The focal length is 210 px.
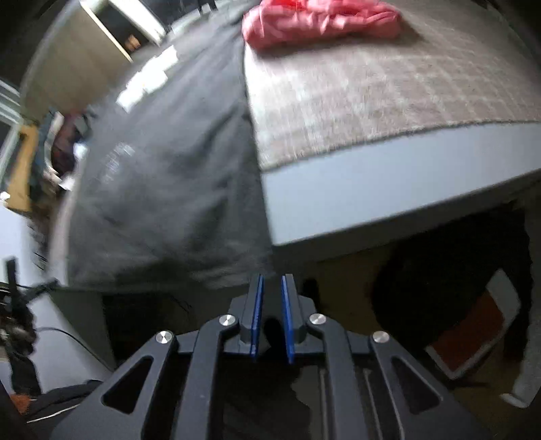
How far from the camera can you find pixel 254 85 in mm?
230

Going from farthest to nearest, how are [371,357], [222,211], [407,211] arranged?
[222,211]
[407,211]
[371,357]

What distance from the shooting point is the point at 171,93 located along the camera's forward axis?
298 millimetres

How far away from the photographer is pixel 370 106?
0.171 metres

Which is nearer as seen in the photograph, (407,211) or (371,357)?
(371,357)

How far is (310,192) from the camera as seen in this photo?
0.572 feet

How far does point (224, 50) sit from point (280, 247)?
376 millimetres

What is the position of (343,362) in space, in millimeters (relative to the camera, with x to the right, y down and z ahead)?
(24, 45, 55)

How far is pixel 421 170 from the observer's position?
143 millimetres

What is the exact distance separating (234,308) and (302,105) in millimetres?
207

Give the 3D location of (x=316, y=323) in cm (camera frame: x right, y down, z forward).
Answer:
(1.9, 4.0, 7.7)

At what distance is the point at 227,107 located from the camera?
0.230 meters

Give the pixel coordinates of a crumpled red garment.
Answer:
(321, 20)

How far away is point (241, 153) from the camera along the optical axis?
0.205 metres

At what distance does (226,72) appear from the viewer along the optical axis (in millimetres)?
255

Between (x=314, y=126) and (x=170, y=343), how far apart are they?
0.207 metres

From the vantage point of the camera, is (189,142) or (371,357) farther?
(189,142)

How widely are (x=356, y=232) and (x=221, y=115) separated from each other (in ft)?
0.676
